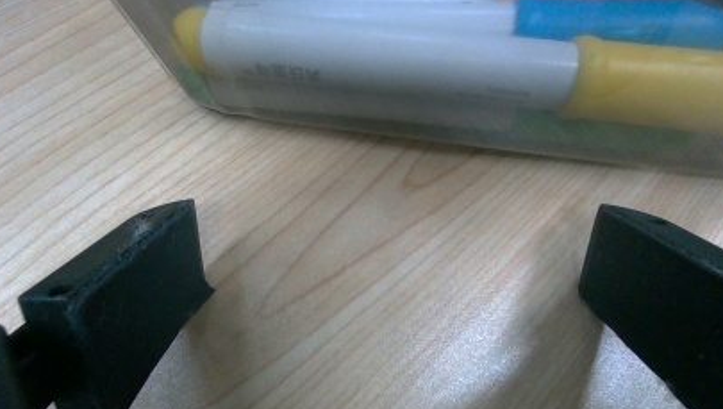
Let me know the depth of point (336,402). Report lengths in cm.
8.7 cm.
Is point (664,324) located more distant from the camera compared to point (529,140)?
No.
Looking at this photo, what's the depth of point (482,200), in cm?
10.9 cm.
Is point (614,27) nearer the camera than point (181,99) is?
Yes.
Need depth of point (220,152) from the camera. Report lengths in cm.
11.3 cm.
